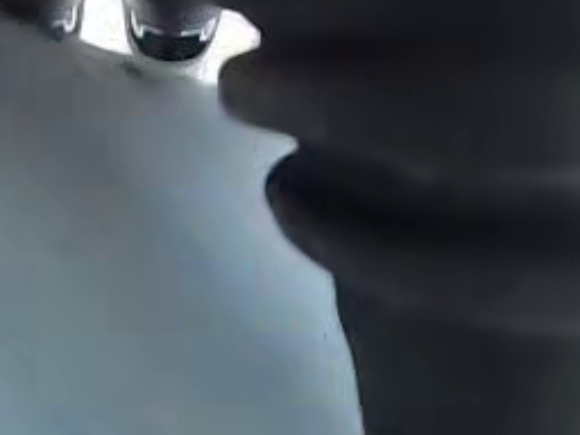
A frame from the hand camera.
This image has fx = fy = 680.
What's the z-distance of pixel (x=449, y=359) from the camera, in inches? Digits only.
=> 2.5
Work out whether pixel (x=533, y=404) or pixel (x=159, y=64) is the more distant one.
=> pixel (x=159, y=64)
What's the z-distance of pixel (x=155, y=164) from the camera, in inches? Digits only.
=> 3.3
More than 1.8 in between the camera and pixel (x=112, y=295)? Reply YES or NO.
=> YES
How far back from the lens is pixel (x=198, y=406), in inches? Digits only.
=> 3.1
